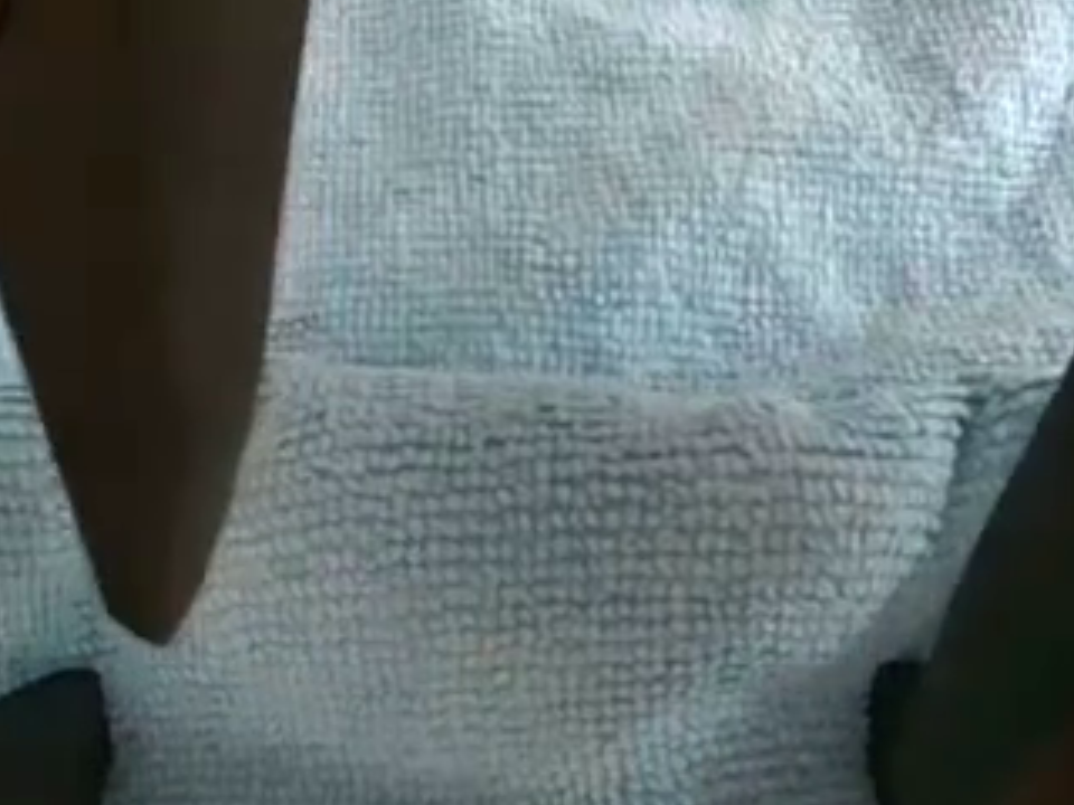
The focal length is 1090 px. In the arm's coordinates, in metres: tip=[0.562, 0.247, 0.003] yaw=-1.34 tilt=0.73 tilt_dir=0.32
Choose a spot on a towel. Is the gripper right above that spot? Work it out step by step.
Towel: at (488, 642)
Spot straight below the gripper: (525, 732)
Gap right in the image ≈ -0.003 m
Gap up in the image ≈ 0.007 m
Image right, in the arm's axes = (cos(yaw), sin(yaw)) = (cos(-1.34), sin(-1.34)) = (0.229, -0.973)
Image up, in the arm's axes = (-sin(yaw), cos(yaw)) = (0.973, 0.229)
Move = gap right × image right + gap up × image up = -0.003 × (0.229, -0.973) + 0.007 × (0.973, 0.229) = (0.006, 0.005) m
Goal = tip + move = (0.562, 0.247) + (0.006, 0.005) = (0.568, 0.252) m
Length of the move = √(0.006² + 0.005²) = 0.008 m
Lined up (within 0.02 m)? 0.008 < 0.02, so yes
